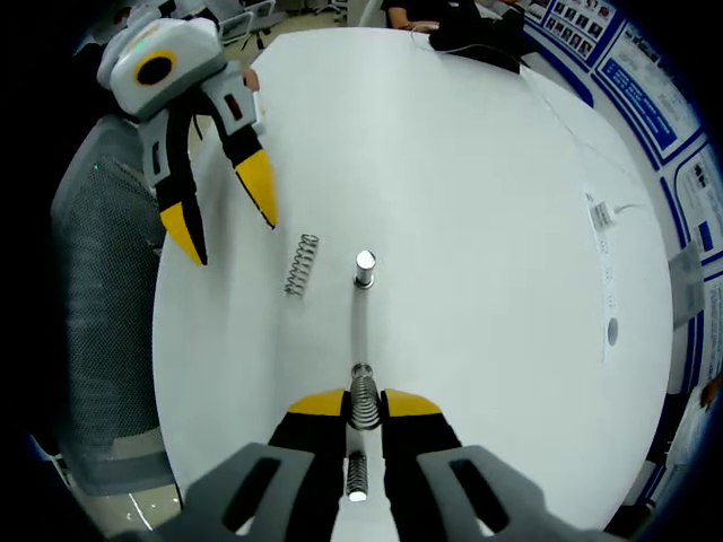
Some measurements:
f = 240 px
point x=237, y=238 depth from viewpoint (mm): 201
point x=407, y=203 depth value (mm): 214
camera depth of point x=440, y=107 (mm): 250
camera depth of point x=173, y=368 (mm): 172
point x=173, y=368 to point x=503, y=425 straight line (mm): 335
point x=503, y=425 camera range (mm): 172
point x=440, y=107 distance from point x=384, y=233 (mm): 213
